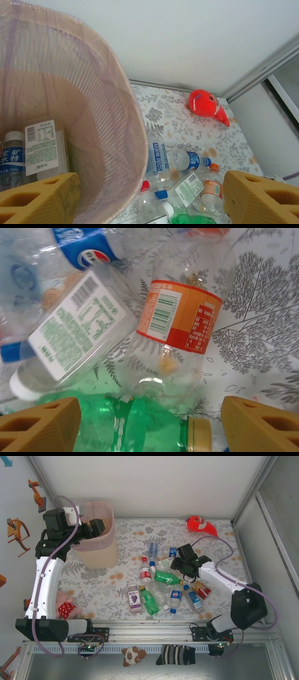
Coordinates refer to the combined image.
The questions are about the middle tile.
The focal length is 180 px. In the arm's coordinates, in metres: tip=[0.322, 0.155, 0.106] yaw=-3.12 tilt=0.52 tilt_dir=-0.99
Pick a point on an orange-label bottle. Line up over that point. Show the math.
Orange-label bottle: pixel (180, 316)
Going straight down, the gripper lands at: (178, 372)
Error right in the picture ~ 0.011 m
Error up in the picture ~ 0.049 m
Picture right, in the arm's axes = (cos(yaw), sin(yaw)) = (cos(-3.12), sin(-3.12)) = (-1.000, -0.022)
Picture up, in the arm's axes = (-sin(yaw), cos(yaw)) = (0.022, -1.000)
Move = error right * picture right + error up * picture up = 0.011 * (-1.000, -0.022) + 0.049 * (0.022, -1.000) = (-0.010, -0.049) m
Goal = tip + move = (0.322, 0.155) + (-0.010, -0.049) = (0.312, 0.106) m
Distance to move = sqrt((-0.010)**2 + (-0.049)**2) = 0.050 m
Lined up already (within 0.02 m)? 0.050 >= 0.02, so no
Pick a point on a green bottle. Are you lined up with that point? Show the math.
Green bottle: pixel (131, 428)
Going straight down, the gripper lands at: (178, 372)
Error right in the picture ~ -0.027 m
Error up in the picture ~ -0.033 m
Picture right, in the arm's axes = (cos(yaw), sin(yaw)) = (cos(-3.12), sin(-3.12)) = (-1.000, -0.022)
Picture up, in the arm's axes = (-sin(yaw), cos(yaw)) = (0.022, -1.000)
Move = error right * picture right + error up * picture up = -0.027 * (-1.000, -0.022) + (-0.033) * (0.022, -1.000) = (0.026, 0.034) m
Goal = tip + move = (0.322, 0.155) + (0.026, 0.034) = (0.348, 0.189) m
Distance to move = sqrt(0.026**2 + 0.034**2) = 0.043 m
Lined up (within 0.02 m)? 0.043 >= 0.02, so no
